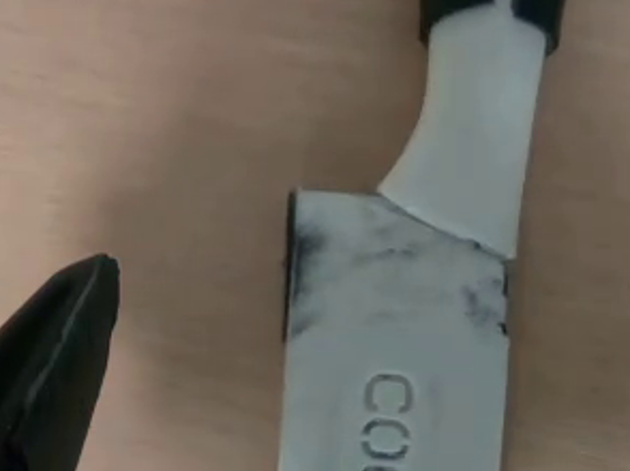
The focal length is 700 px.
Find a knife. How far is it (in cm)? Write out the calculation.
Position in the image: (401, 251)
Opposite edges: (288, 265), (507, 293)
Apparent span = √((507 - 288)² + (293 - 265)²) = 221 px
Real span ≈ 4.7 cm
Distance = focal length · real span / apparent span = 700 · 4.7 / 221 = 14.9 cm
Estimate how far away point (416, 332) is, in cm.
14.8
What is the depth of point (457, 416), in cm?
14.7
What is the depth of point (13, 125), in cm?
17.1
